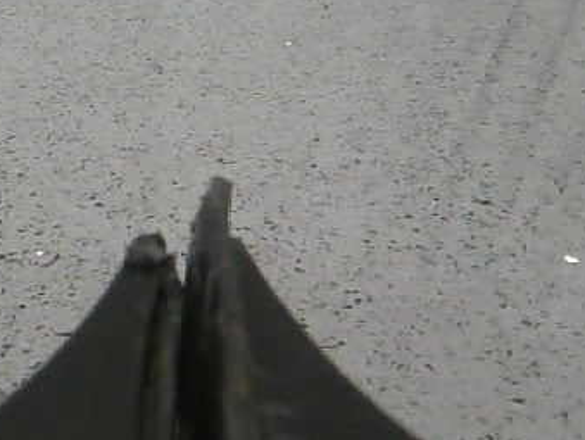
point (264, 266) depth value - 10.0 inches
straight-line distance point (90, 109) to point (259, 330) - 9.9 inches
point (188, 90) depth - 13.8 inches
depth of point (289, 245) - 10.4 inches
